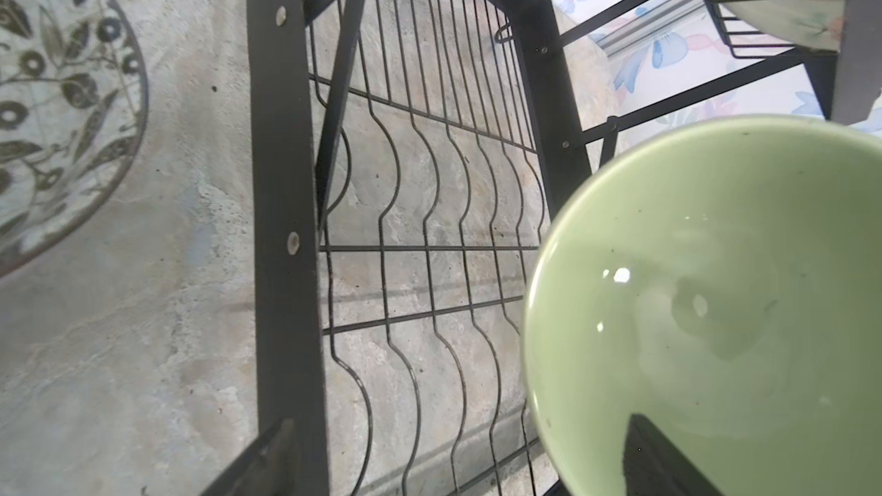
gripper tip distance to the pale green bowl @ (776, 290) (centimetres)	10.5
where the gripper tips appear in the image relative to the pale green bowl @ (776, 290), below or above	below
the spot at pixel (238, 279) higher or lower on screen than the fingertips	higher
